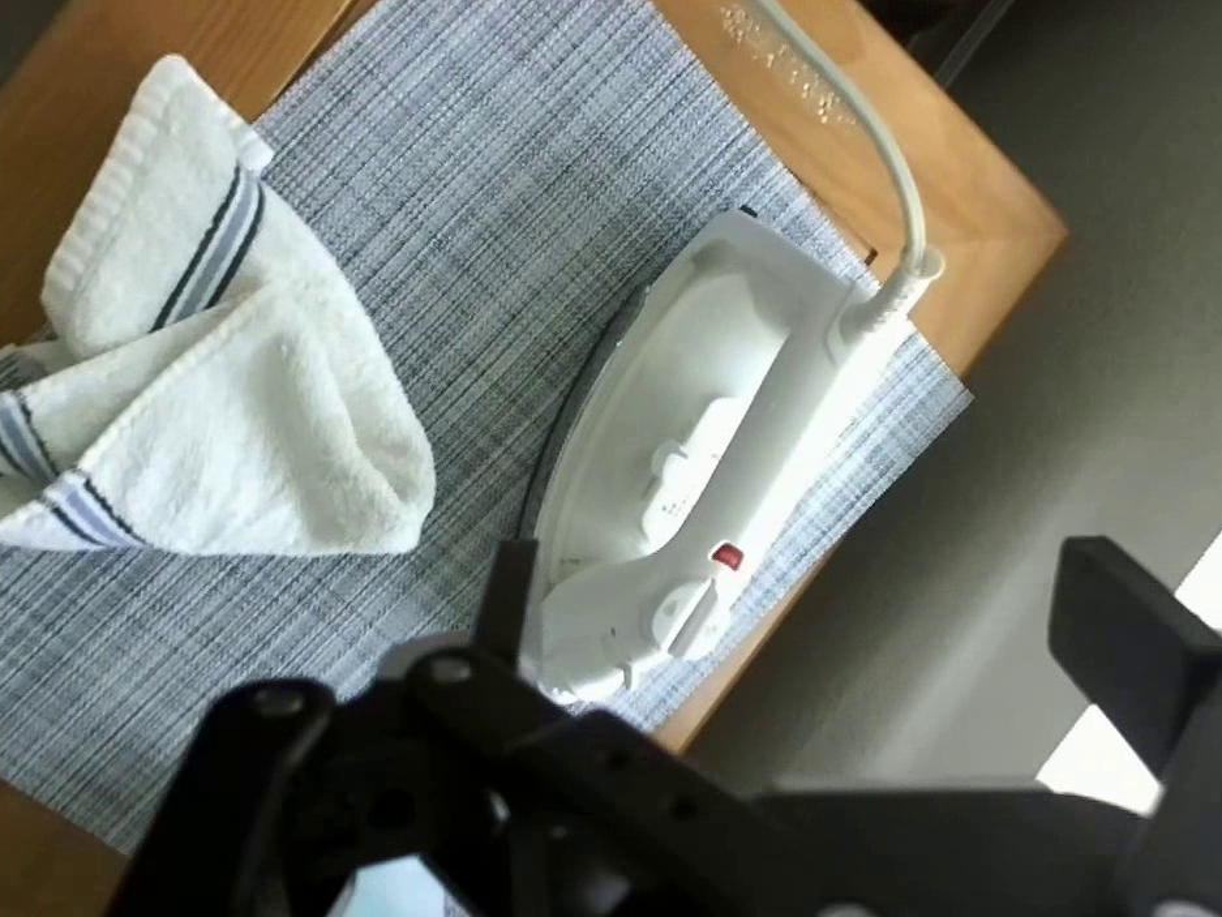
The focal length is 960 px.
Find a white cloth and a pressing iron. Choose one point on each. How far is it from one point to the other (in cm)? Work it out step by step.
White cloth: at (201, 429), depth ≈ 36.2 cm
Pressing iron: at (734, 371), depth ≈ 39.7 cm
Gap across the image ≈ 20.7 cm
Depth gap = 39.7 − 36.2 = 3.5 cm
Total distance = √(gap across the image² + depth gap²) = √(20.7² + 3.5²) = 21.0 cm
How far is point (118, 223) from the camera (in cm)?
33.6
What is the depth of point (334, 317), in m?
0.38
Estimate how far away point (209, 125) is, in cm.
34.2
